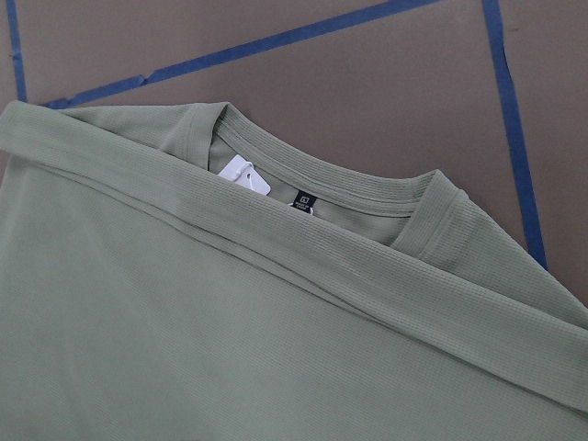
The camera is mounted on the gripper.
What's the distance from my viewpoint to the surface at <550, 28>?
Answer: roughly 272 mm
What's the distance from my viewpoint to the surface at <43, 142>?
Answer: roughly 370 mm
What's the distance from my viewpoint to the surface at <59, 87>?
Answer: roughly 369 mm
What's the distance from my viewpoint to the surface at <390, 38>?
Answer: roughly 298 mm
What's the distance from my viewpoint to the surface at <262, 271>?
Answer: roughly 317 mm
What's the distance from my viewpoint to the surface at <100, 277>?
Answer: roughly 352 mm
